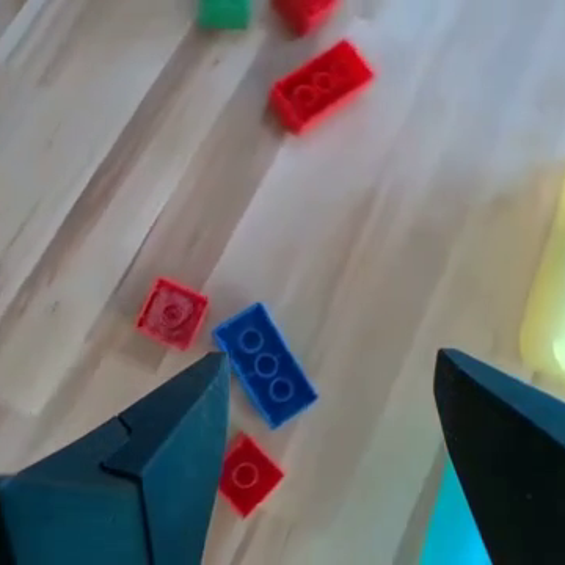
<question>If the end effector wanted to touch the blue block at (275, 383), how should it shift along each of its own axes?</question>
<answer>left 0.8 inches, down 3.9 inches, forward 6.2 inches</answer>
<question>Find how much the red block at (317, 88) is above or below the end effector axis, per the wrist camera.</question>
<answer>up 2.3 inches</answer>
